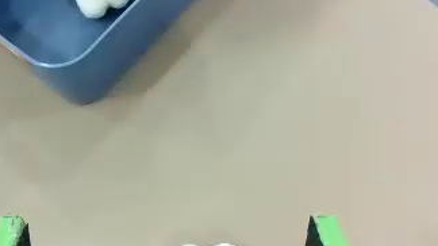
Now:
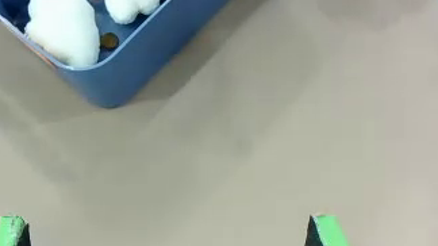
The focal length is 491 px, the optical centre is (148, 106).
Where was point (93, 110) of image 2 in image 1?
[69, 106]
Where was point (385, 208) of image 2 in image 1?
[363, 201]
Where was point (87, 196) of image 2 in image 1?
[63, 194]
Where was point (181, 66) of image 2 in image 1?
[156, 61]
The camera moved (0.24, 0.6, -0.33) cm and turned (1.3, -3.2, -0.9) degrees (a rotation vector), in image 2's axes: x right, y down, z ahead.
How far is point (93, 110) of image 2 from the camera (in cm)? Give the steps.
Match in image 1: (69, 106)
Lens distortion: small
Corrected for the turn = (69, 106) rotated by (-1.3, 3.2, 0.9) degrees = (97, 116)
Shift in y = 116 - 110 = 6 px, too small to triangulate
Estimated depth ≈ 50.0 cm
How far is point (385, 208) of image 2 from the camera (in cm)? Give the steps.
Match in image 1: (363, 201)
Lens distortion: too large to triangulate
Estimated depth ≈ 40.7 cm
